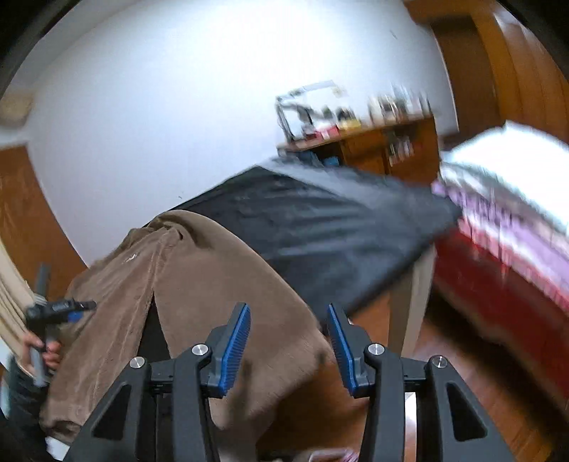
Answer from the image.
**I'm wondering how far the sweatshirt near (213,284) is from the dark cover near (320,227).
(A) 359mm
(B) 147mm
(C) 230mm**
B

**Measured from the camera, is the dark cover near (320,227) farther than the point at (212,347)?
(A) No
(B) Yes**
B

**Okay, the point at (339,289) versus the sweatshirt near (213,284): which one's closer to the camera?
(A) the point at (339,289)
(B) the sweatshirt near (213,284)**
A

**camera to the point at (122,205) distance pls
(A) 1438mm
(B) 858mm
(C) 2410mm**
A

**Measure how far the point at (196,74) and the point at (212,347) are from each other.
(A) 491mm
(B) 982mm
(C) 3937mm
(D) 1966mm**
D

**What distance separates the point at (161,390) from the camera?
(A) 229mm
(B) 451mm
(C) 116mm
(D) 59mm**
D

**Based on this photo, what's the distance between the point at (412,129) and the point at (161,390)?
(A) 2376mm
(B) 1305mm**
A

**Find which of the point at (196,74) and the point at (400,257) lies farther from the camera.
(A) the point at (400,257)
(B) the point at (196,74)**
B

